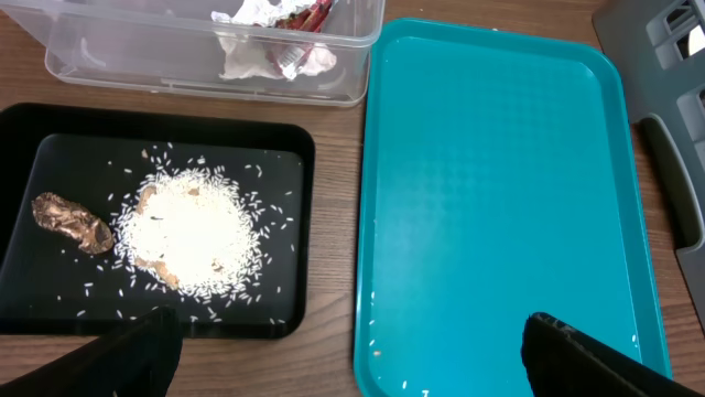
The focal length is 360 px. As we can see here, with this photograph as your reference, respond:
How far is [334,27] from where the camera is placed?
39.5cm

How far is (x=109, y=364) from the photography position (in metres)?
0.068

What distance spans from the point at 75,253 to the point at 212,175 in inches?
5.17

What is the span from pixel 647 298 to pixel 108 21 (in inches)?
21.49

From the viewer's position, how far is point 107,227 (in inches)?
11.92

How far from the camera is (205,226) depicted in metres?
0.326

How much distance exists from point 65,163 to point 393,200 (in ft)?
1.018

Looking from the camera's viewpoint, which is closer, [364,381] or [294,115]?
[364,381]

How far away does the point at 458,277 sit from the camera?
1.143 feet

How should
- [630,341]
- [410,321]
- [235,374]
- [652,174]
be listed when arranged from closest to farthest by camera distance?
[235,374], [410,321], [630,341], [652,174]

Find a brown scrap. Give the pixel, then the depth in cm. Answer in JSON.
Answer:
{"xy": [72, 223], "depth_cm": 29.3}

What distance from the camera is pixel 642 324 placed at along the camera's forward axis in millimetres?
355

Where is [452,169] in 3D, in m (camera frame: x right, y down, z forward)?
(0.103, -0.032, 0.379)

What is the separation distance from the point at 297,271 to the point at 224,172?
0.119m

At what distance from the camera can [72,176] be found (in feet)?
1.064

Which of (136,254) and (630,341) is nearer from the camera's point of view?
(136,254)

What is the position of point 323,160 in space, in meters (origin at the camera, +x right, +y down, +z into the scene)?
(-0.032, -0.040, 0.366)

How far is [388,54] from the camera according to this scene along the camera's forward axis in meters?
0.406
